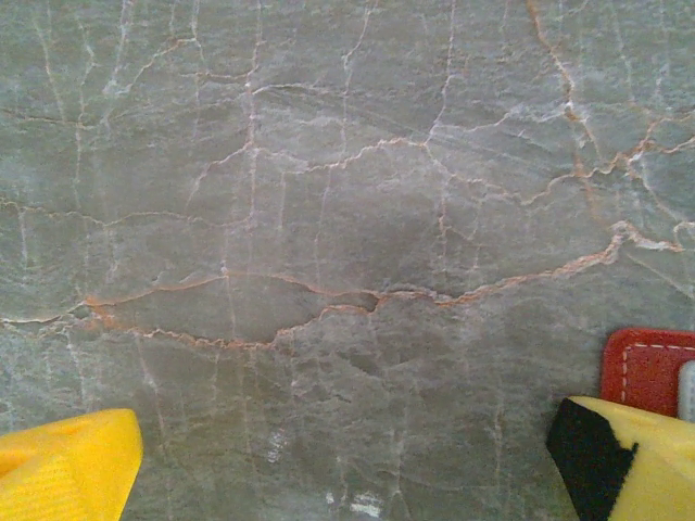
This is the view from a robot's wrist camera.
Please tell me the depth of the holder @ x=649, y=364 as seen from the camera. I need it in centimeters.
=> 9 centimeters or so.
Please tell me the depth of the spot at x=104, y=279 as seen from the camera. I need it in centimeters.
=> 11 centimeters or so.
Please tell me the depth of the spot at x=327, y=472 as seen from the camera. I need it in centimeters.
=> 10 centimeters or so.
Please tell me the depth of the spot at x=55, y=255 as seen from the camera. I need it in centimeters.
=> 11 centimeters or so.
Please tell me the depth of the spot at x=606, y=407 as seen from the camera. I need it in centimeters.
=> 8 centimeters or so.
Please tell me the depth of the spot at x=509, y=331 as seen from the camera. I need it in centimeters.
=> 9 centimeters or so.
